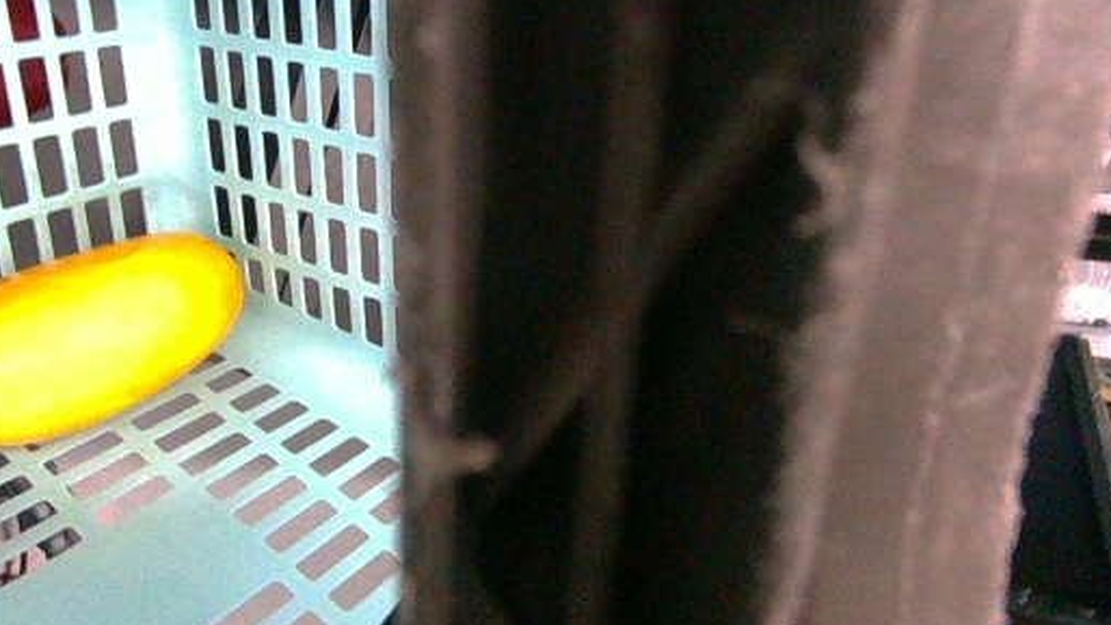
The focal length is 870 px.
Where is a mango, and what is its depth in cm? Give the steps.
Pixel: (70, 340)
Edge pixels: (41, 264), (103, 418)
Size in pixels = √((103 - 41)² + (418 - 264)²) = 166 px
Real size ≈ 5.8 cm
Distance = focal length × real size / size in pixels = 870 × 5.8 / 166 = 30.4 cm
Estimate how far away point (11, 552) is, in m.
0.240
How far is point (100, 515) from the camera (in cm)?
25.4
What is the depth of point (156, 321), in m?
0.302
